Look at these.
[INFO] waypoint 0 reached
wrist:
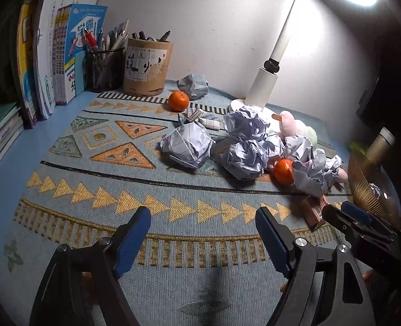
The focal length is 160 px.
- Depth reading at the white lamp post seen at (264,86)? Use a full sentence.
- From the lens, the white lamp post seen at (264,86) is about 30.9 cm away.
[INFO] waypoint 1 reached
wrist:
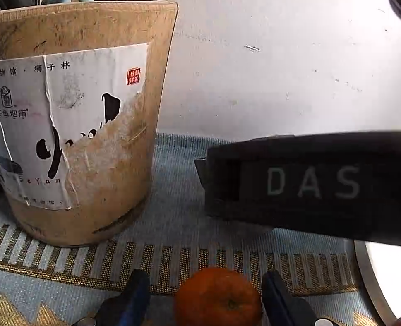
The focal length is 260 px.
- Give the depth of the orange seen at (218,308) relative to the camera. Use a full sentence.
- From the viewpoint of this photo, the orange seen at (218,308) is 8.8 cm away.
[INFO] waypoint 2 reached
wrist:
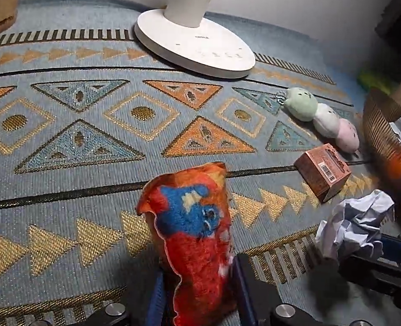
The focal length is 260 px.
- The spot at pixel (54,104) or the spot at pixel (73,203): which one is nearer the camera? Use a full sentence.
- Between the spot at pixel (54,104) and the spot at pixel (73,203), the one that comes first in depth is the spot at pixel (73,203).
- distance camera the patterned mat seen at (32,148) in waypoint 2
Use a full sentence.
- Along the camera's viewing axis, the patterned mat seen at (32,148) in waypoint 2 is 14.3 cm out.
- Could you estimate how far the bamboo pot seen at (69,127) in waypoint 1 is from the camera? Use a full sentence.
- The camera is separated from the bamboo pot seen at (69,127) in waypoint 1 by 8.0 cm.
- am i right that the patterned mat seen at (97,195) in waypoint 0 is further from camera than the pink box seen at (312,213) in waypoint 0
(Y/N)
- N
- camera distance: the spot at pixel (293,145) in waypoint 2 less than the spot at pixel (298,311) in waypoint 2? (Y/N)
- N
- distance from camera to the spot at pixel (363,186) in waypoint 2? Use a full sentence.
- Relative to the camera, the spot at pixel (363,186) in waypoint 2 sits at a depth of 27.5 cm.
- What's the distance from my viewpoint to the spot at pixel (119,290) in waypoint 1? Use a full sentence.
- The spot at pixel (119,290) in waypoint 1 lies at roughly 11.2 cm from the camera.
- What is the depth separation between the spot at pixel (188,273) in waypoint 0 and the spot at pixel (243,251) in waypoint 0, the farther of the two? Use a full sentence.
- The spot at pixel (243,251) in waypoint 0 is farther from the camera than the spot at pixel (188,273) in waypoint 0 by 2.5 cm.
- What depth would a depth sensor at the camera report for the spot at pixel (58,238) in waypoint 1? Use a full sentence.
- The distance from the camera to the spot at pixel (58,238) in waypoint 1 is 11.6 cm.
